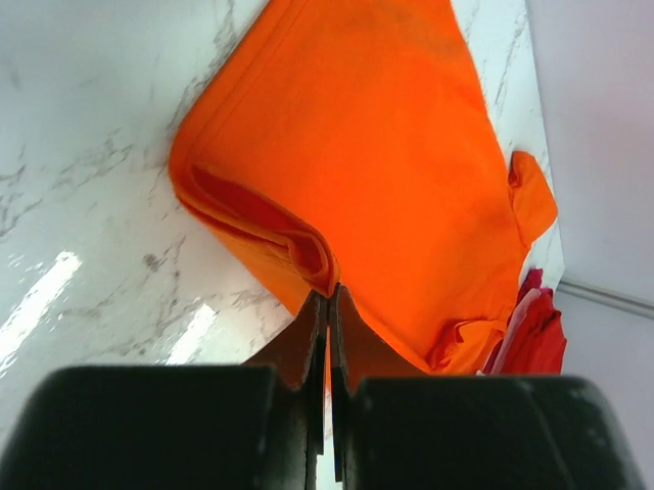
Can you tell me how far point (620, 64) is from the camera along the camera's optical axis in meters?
0.429

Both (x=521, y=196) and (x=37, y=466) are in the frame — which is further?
(x=521, y=196)

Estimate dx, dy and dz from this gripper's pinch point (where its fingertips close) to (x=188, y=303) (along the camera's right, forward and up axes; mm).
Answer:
(-78, 72, -13)

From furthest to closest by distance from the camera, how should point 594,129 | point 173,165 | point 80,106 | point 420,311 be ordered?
point 594,129
point 420,311
point 173,165
point 80,106

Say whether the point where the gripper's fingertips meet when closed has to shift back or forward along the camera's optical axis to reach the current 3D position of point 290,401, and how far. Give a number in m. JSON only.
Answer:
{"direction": "back", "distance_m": 0.108}

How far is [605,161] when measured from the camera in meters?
0.557

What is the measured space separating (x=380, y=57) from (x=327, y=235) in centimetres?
12.6

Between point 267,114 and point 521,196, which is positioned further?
point 521,196

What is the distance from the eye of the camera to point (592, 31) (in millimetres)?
414

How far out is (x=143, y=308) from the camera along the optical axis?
0.203 m

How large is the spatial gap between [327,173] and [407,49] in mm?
109

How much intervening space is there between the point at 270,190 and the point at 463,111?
0.216 meters

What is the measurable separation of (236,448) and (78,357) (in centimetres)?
19.5

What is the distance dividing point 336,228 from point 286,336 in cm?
19.6

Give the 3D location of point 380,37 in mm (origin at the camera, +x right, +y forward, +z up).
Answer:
(32, 264, 139)

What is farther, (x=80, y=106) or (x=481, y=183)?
(x=481, y=183)

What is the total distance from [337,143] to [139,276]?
146mm

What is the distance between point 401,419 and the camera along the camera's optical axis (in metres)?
0.031

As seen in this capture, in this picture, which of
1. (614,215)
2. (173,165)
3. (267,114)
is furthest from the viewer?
(614,215)

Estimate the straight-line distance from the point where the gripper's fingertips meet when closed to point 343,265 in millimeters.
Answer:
158

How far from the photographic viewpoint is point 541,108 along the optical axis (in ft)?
1.750

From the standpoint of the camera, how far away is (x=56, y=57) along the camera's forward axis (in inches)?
6.00

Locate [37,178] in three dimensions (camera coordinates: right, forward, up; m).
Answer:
(-0.118, 0.157, 0.027)

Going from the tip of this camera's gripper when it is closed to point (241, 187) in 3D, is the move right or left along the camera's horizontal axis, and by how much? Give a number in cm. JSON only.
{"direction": "left", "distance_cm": 4.6}

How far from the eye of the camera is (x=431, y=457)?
0.030 meters

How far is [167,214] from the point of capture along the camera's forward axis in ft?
0.655

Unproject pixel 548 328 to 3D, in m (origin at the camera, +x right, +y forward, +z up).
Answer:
(0.333, 0.615, -0.126)
